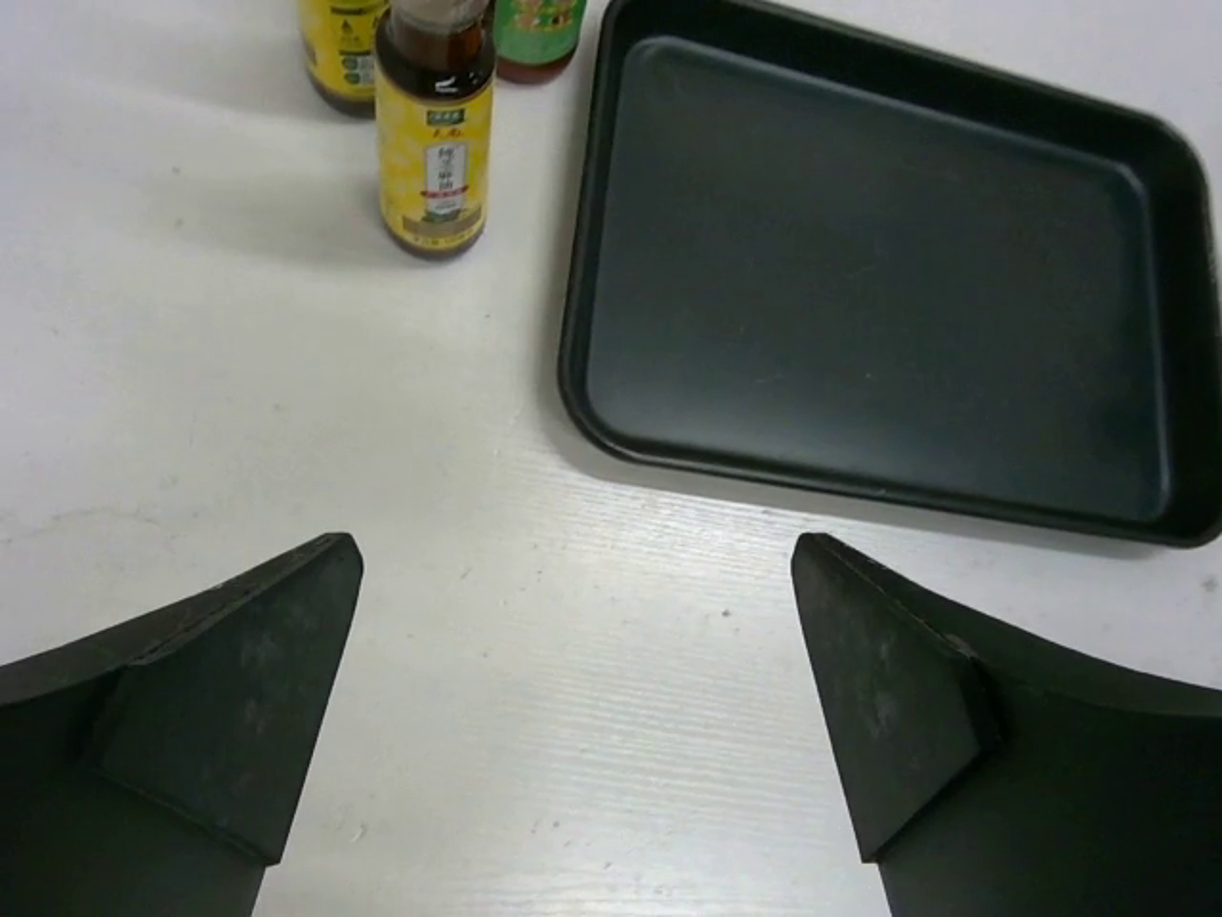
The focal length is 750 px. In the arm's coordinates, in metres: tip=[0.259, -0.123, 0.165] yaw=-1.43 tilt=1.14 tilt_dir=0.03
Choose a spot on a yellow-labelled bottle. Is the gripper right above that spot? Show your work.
Yellow-labelled bottle: pixel (434, 52)
Spot straight below the gripper: (490, 603)
Offset right in the picture ≈ -0.034 m
Offset up in the picture ≈ 0.146 m
Picture right, in the arm's axes = (cos(yaw), sin(yaw)) = (cos(-1.43), sin(-1.43)) = (0.140, -0.990)
Picture up, in the arm's axes = (-sin(yaw), cos(yaw)) = (0.990, 0.140)
Move = offset right × picture right + offset up × picture up = -0.034 × (0.140, -0.990) + 0.146 × (0.990, 0.140) = (0.140, 0.054) m
Target = tip + move = (0.259, -0.123) + (0.140, 0.054) = (0.399, -0.069) m
Length of the move = √(0.140² + 0.054²) = 0.150 m
Lined up (within 0.02 m)? 0.150 ≥ 0.02, so no
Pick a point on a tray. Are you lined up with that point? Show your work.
Tray: pixel (881, 268)
Spot straight below the gripper: (490, 603)
Offset right in the picture ≈ 0.187 m
Offset up in the picture ≈ 0.167 m
Picture right, in the arm's axes = (cos(yaw), sin(yaw)) = (cos(-1.43), sin(-1.43)) = (0.140, -0.990)
Picture up, in the arm's axes = (-sin(yaw), cos(yaw)) = (0.990, 0.140)
Move = offset right × picture right + offset up × picture up = 0.187 × (0.140, -0.990) + 0.167 × (0.990, 0.140) = (0.192, -0.162) m
Target = tip + move = (0.259, -0.123) + (0.192, -0.162) = (0.451, -0.285) m
Length of the move = √(0.192² + (-0.162)²) = 0.251 m
Lined up (within 0.02 m)? 0.251 ≥ 0.02, so no
